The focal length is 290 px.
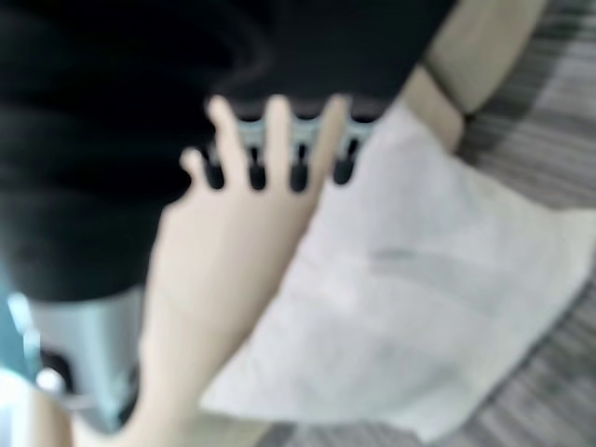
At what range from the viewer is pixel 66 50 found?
0.048 meters

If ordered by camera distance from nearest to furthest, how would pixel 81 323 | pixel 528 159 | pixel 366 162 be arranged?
pixel 81 323 < pixel 366 162 < pixel 528 159

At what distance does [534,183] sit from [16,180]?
59.4cm

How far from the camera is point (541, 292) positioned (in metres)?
0.355

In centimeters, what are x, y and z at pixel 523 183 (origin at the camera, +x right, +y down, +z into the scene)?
(37.6, -8.4, 46.2)

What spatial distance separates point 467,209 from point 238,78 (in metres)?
0.342

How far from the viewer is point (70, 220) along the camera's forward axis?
3.23 inches

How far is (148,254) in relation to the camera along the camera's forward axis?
0.370 feet

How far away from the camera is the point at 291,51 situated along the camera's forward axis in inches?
3.00

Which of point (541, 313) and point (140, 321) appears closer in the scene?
point (140, 321)

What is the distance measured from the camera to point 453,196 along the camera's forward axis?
33.0cm

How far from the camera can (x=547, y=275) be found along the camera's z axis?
1.163ft

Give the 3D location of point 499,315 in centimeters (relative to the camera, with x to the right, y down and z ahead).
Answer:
(26.0, 9.4, 35.6)

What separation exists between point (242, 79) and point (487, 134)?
58.0cm

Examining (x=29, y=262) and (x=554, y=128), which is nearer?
(x=29, y=262)

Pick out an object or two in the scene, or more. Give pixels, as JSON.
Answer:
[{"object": "cushion", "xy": [438, 299]}]

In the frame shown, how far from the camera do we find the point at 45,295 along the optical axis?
8.3 centimetres
